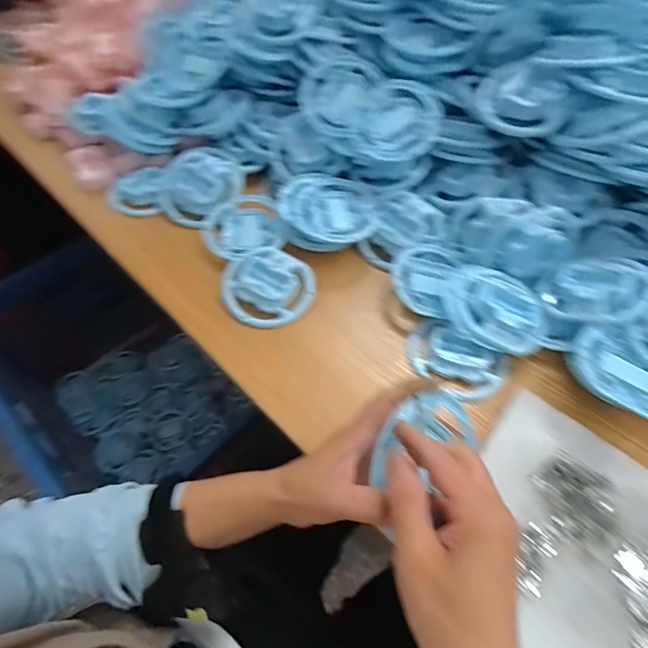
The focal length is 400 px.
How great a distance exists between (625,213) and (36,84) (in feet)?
2.897

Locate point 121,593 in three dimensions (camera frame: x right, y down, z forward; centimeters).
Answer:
(-15.4, 20.5, 29.5)

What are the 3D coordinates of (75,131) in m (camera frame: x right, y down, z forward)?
(-0.386, -0.298, 0.616)

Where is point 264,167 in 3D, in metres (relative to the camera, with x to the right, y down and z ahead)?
(-0.087, -0.228, 0.584)

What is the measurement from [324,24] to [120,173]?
0.351 metres

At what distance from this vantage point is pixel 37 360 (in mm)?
1045

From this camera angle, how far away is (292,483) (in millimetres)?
278

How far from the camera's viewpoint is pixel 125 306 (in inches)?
43.63

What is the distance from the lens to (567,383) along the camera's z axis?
0.427 m

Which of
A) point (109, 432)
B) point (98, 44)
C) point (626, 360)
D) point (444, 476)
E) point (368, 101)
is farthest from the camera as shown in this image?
point (109, 432)

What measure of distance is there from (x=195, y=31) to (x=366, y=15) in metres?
0.249

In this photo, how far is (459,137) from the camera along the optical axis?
49.7cm

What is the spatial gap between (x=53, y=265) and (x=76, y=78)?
0.443 m

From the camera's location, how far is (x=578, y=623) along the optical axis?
0.308 metres

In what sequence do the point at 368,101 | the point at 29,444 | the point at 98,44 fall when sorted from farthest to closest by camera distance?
the point at 29,444
the point at 98,44
the point at 368,101

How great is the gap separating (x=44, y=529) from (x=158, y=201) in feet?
1.372

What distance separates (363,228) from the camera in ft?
1.567

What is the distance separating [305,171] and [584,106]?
319 mm

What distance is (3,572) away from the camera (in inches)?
9.55

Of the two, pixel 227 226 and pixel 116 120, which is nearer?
pixel 227 226

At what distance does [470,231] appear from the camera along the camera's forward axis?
48.3 cm

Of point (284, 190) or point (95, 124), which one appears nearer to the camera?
point (284, 190)

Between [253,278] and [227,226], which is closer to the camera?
[253,278]
